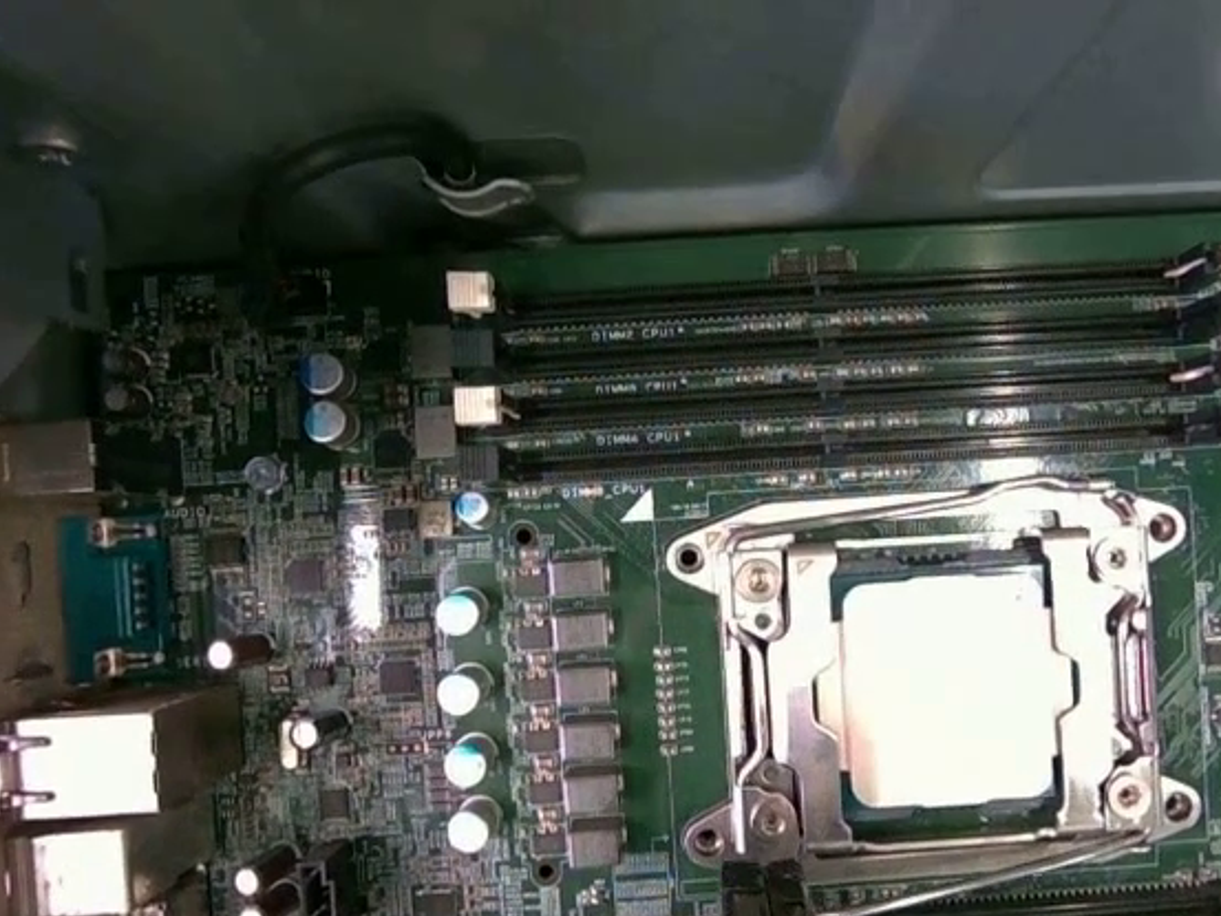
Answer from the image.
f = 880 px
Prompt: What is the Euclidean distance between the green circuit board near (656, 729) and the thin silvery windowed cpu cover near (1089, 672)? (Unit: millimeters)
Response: 84 mm

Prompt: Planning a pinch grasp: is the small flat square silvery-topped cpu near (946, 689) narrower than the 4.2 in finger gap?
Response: yes

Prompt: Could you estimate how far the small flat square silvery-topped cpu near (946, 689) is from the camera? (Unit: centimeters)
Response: 16.4 cm

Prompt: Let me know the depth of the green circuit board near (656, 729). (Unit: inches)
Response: 6.7 in

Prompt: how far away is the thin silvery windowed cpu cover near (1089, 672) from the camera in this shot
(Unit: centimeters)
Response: 16.6 cm

